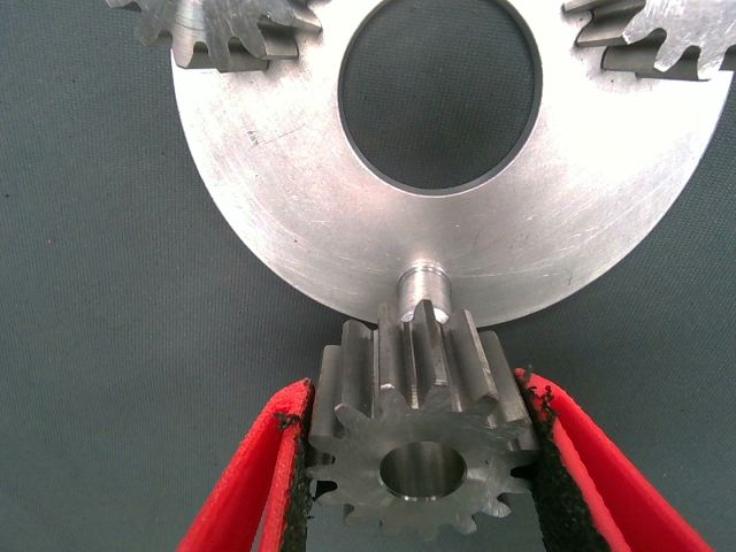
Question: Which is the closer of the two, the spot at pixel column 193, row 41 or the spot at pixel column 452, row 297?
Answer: The spot at pixel column 193, row 41

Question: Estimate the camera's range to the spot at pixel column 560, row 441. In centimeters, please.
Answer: Approximately 7.2 cm

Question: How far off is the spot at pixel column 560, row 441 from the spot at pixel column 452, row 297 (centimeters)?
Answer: Approximately 6.7 cm

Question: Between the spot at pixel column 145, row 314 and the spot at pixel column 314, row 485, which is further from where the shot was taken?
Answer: The spot at pixel column 145, row 314

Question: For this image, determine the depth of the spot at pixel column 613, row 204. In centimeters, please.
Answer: Approximately 12.0 cm

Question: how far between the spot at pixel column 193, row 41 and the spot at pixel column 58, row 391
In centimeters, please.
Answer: Approximately 16.1 cm

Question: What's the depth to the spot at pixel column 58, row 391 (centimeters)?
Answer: Approximately 17.7 cm

